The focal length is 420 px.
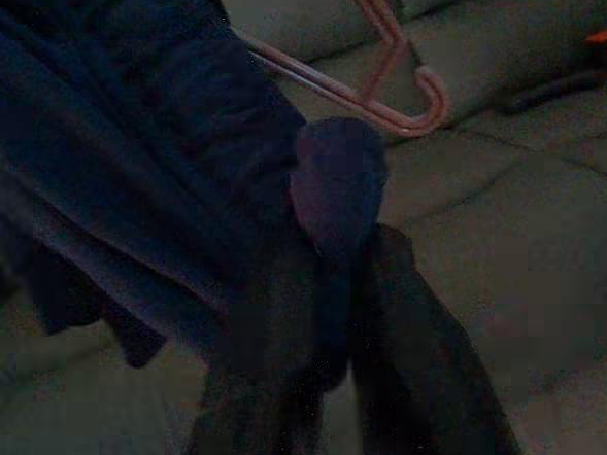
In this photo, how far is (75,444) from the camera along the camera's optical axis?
0.478 m

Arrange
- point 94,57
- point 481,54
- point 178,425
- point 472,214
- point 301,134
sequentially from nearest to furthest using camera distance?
point 301,134 → point 94,57 → point 178,425 → point 472,214 → point 481,54

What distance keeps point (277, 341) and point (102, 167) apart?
69 millimetres

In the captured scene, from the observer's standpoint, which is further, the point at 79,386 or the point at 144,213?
the point at 79,386

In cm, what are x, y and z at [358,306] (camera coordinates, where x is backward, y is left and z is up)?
(-7.1, -0.9, -1.4)

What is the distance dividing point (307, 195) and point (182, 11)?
0.068 metres

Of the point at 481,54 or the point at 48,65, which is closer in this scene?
the point at 48,65

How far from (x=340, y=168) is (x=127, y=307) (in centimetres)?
6.7

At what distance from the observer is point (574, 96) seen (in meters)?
0.853

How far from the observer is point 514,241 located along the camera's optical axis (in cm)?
56.3

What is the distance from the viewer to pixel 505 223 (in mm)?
589

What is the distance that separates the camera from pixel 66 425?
494mm

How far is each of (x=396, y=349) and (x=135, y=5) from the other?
0.104 metres

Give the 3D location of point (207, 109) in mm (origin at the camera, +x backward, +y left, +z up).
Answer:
(-104, 24, 30)

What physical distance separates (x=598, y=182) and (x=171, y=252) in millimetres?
705

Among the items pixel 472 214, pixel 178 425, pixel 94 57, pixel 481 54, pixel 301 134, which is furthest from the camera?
pixel 481 54

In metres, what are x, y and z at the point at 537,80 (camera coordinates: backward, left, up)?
(-0.939, -0.533, 0.335)

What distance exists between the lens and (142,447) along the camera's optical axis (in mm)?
471

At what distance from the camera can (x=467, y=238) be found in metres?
0.586

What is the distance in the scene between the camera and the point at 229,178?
105 mm

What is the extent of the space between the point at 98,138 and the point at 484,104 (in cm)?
99.2

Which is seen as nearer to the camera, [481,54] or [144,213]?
[144,213]

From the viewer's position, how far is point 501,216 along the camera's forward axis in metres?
0.603
